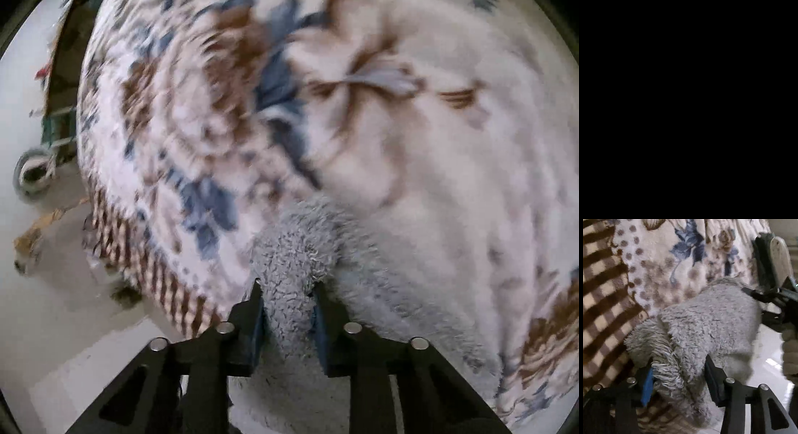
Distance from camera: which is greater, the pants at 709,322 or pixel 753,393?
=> The pants at 709,322.
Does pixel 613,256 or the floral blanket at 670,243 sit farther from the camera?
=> The floral blanket at 670,243.
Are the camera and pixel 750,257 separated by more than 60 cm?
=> No.
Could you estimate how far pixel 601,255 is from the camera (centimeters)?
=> Approximately 9.5 cm.
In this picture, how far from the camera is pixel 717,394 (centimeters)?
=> Approximately 6.9 cm.
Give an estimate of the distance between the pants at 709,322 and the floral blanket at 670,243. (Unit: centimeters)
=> Approximately 14.0 cm.
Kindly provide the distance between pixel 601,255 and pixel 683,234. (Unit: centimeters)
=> Approximately 14.2 cm.
